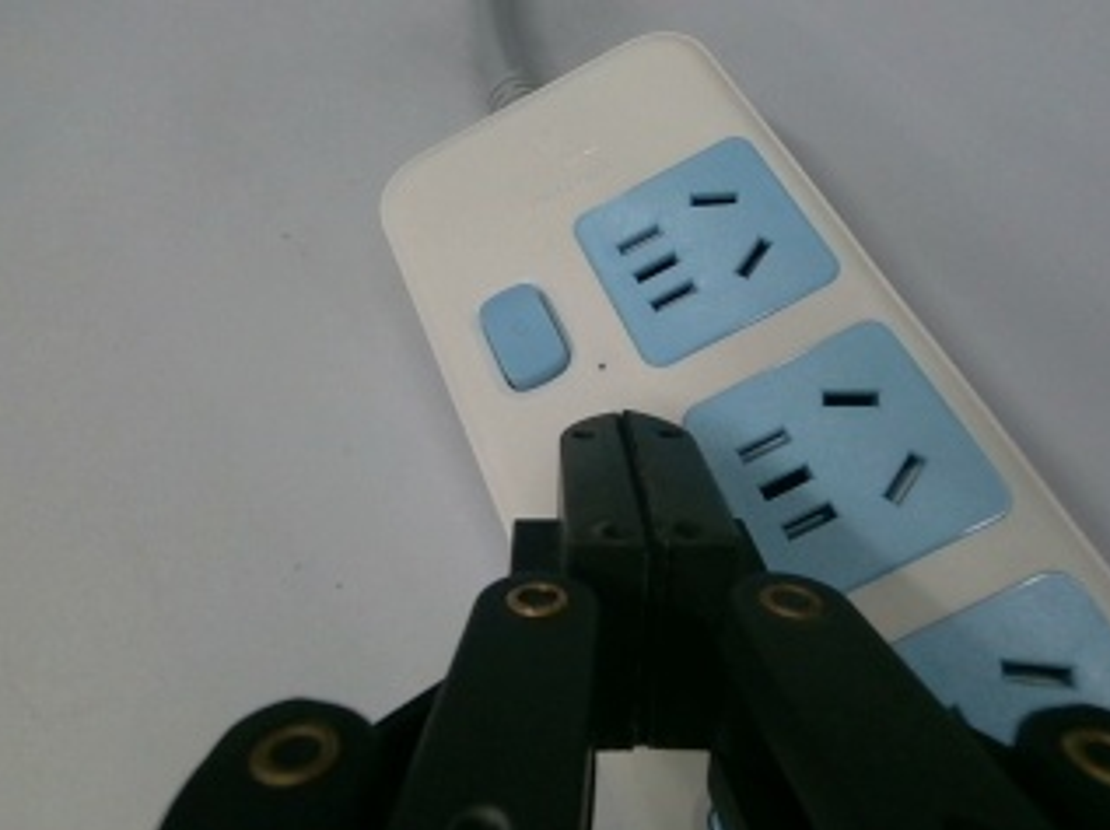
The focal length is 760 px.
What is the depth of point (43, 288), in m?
0.208
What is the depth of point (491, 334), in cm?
12.8
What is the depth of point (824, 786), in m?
0.051
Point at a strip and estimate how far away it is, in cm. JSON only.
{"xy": [537, 159], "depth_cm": 14.1}
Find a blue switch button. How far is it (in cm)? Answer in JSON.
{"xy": [526, 334], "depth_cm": 12.6}
